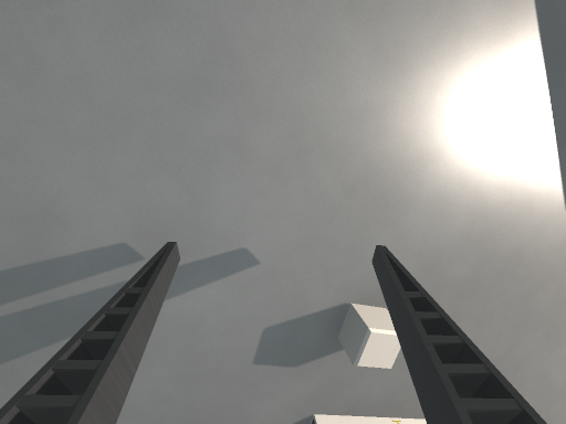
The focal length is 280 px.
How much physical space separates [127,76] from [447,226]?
163 mm

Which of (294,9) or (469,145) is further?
(469,145)

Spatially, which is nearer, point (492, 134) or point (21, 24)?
point (21, 24)

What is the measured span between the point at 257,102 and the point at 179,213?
5.7 cm

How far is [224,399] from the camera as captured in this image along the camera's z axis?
0.15 metres

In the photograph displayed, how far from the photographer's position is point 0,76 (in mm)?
95

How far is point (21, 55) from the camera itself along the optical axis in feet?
0.31

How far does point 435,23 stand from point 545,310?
0.19m

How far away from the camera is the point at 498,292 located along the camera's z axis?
171 millimetres

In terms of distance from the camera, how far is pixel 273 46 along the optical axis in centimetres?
10.8

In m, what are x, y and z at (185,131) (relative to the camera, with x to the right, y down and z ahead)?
(-0.039, -0.032, 0.111)

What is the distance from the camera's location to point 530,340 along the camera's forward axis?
191mm

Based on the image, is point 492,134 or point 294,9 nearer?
point 294,9

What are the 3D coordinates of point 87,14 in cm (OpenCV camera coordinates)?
(-6.6, -6.7, 9.5)

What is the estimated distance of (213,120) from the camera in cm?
11.2

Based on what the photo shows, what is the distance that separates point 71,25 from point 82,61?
0.035 ft

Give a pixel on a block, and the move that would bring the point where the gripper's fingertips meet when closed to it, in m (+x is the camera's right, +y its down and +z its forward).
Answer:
(369,337), offset (0.043, 0.042, 0.015)

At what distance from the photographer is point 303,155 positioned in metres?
0.12
